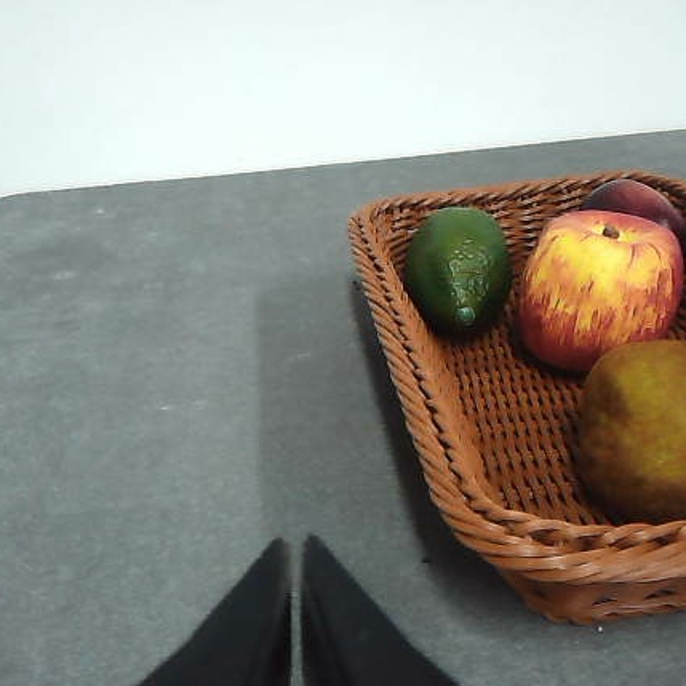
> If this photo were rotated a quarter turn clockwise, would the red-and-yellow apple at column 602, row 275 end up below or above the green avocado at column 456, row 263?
below
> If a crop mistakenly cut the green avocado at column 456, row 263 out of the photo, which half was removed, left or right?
right
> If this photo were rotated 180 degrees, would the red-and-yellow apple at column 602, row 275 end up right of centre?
no
